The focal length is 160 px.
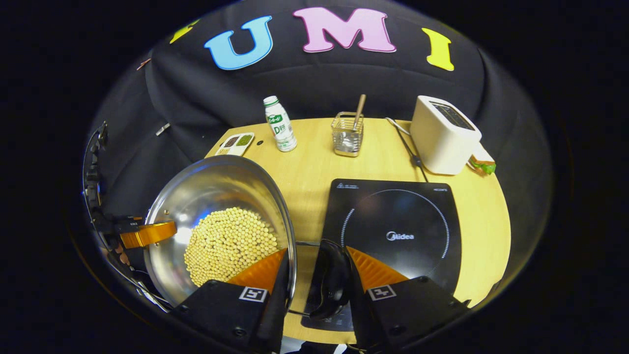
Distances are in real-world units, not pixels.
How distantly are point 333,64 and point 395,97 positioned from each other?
0.316m

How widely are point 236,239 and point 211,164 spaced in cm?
12.6

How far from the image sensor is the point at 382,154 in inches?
17.06

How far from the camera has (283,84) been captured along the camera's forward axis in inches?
22.41

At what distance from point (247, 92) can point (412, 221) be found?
0.813 metres

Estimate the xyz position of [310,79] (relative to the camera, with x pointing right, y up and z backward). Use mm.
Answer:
(-22, 491, -546)

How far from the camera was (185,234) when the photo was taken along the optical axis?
0.192 meters

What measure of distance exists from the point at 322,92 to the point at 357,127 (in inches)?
13.33

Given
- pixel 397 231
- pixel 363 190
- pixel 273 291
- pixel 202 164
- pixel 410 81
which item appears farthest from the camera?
pixel 410 81

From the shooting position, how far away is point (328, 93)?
602mm

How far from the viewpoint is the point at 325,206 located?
361 millimetres

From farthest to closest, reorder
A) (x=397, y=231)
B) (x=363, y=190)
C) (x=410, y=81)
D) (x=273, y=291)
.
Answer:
(x=410, y=81), (x=363, y=190), (x=397, y=231), (x=273, y=291)

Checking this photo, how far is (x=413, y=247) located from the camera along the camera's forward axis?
0.208 metres

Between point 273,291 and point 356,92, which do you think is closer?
point 273,291

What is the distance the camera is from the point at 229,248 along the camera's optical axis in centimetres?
17.8

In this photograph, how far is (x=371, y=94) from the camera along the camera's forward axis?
569mm

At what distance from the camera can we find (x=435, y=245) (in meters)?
0.197

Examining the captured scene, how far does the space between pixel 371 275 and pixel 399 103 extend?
0.771m

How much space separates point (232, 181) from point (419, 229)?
1.055ft

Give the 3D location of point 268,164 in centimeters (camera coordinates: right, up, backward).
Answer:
(-15.3, 5.9, -49.2)

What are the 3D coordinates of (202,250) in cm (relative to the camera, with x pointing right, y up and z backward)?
(-17.6, -12.3, -17.6)

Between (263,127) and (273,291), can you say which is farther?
(263,127)
